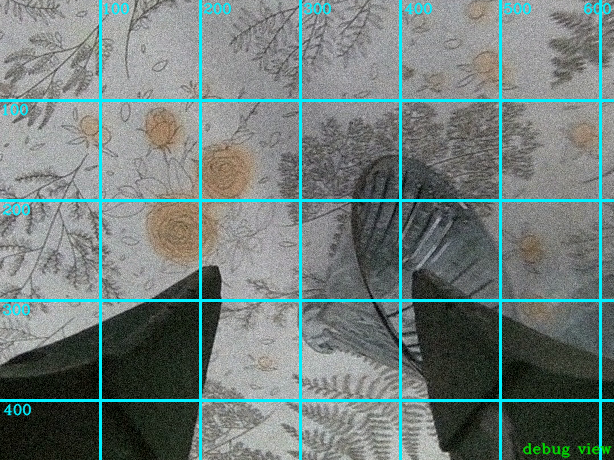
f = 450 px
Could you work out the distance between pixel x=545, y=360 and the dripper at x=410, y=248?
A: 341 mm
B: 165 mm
B
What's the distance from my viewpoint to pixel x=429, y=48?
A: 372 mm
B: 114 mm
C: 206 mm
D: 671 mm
C
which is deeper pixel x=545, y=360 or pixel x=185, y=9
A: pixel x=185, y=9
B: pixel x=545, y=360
A
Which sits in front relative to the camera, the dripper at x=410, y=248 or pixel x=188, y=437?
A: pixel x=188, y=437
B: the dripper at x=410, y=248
A
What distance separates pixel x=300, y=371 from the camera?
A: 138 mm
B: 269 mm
B
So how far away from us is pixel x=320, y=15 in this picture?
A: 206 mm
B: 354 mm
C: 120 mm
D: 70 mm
A
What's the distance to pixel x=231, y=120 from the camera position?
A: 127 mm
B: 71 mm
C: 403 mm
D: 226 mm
D
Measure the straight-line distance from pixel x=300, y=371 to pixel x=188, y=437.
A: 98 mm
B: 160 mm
B
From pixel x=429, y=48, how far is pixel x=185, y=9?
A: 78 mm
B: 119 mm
B
